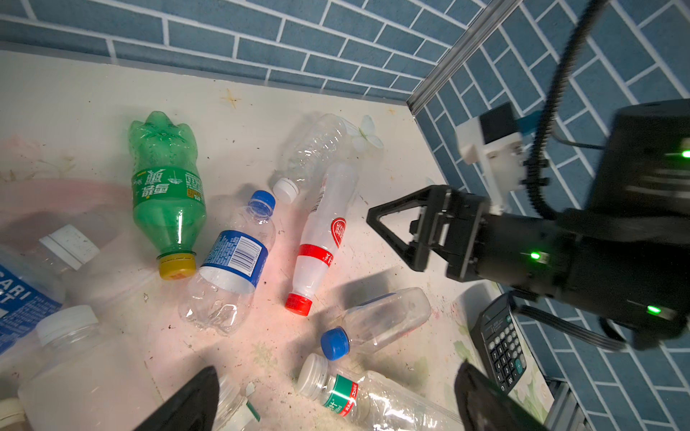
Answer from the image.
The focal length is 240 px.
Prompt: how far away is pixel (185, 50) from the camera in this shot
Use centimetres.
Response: 36 cm

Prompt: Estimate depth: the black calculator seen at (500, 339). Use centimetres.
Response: 45 cm

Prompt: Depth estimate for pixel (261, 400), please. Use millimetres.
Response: 258 mm

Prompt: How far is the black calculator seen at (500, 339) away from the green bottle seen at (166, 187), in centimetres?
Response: 56 cm

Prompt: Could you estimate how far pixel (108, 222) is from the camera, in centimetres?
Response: 25 cm

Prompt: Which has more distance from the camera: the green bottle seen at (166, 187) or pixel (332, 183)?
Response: pixel (332, 183)

